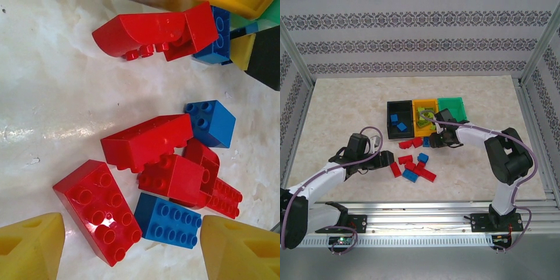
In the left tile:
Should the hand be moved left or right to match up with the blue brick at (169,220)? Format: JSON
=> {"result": "right"}
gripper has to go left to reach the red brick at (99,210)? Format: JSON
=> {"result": true}
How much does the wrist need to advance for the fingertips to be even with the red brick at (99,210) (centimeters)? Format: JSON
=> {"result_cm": 3.7}
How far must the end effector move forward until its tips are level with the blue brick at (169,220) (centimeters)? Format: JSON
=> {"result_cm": 6.7}
